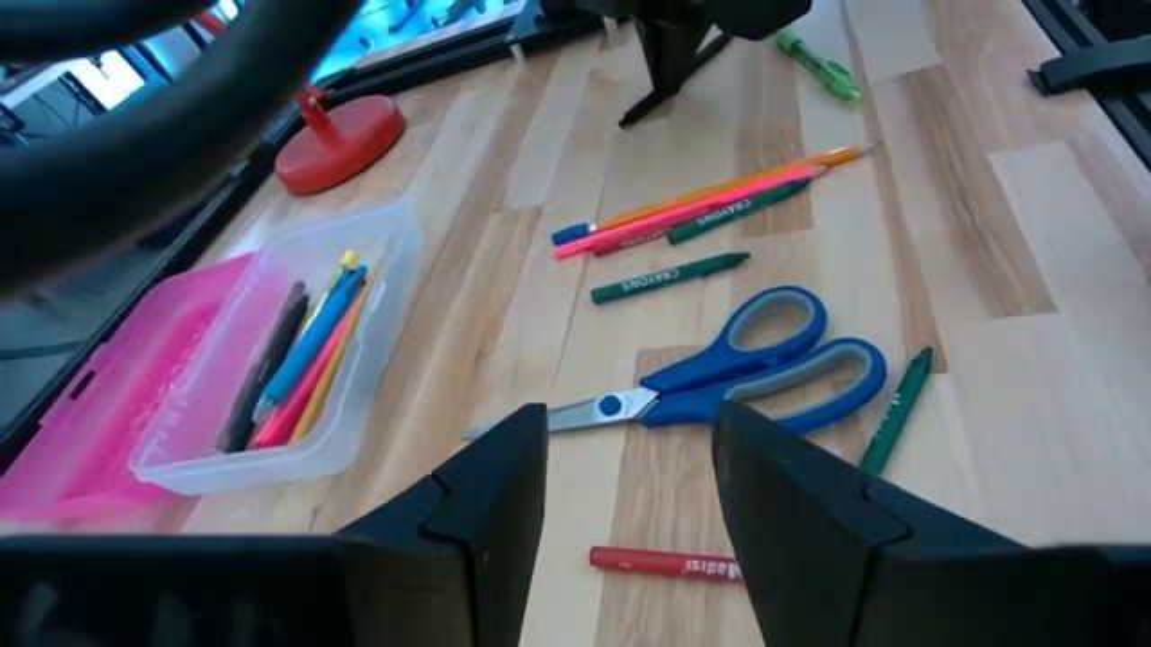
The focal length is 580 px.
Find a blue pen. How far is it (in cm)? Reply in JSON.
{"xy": [301, 356], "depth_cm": 36.6}
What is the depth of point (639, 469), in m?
0.25
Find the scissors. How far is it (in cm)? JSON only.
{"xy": [729, 371], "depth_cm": 25.9}
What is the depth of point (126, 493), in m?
0.35
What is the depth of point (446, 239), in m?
0.44
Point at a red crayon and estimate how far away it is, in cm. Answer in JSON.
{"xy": [677, 565], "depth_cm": 21.5}
